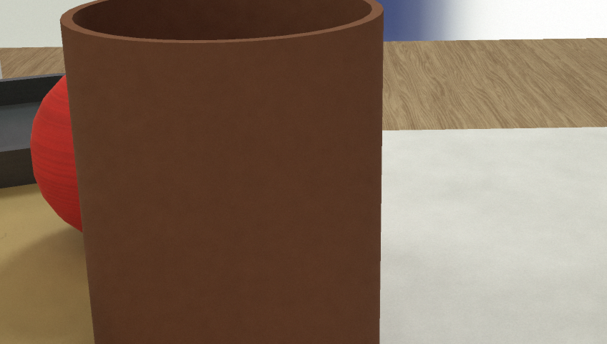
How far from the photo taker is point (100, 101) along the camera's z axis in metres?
0.22

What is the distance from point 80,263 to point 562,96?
11.881ft

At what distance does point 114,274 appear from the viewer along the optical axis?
0.24 metres

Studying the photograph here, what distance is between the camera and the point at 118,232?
0.23 meters

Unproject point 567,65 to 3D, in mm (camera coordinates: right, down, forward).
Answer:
(1229, -494, 4275)

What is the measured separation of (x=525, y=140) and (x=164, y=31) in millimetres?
271

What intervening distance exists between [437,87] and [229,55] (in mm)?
3803

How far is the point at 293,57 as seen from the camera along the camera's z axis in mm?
213

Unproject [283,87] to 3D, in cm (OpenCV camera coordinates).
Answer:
(-0.5, -2.0, 21.4)

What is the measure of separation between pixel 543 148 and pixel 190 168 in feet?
1.01

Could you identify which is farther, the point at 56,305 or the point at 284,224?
the point at 56,305

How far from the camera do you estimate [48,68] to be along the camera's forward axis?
173.31 inches

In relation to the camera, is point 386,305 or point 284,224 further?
point 386,305

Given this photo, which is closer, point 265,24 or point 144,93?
point 144,93

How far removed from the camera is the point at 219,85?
21.1 cm

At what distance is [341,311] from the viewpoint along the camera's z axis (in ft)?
0.80

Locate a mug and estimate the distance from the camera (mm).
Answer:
(229, 168), 218 mm

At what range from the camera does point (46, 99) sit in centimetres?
35.8
